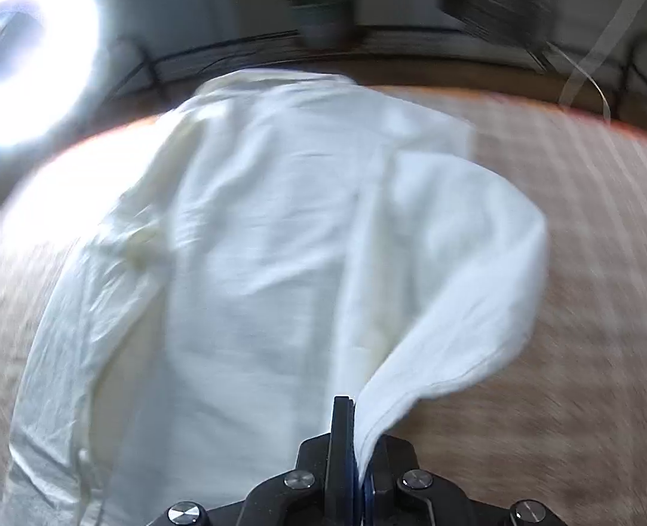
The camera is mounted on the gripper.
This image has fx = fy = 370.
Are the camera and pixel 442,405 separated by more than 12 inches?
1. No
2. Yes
1
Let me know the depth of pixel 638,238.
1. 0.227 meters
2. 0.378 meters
1
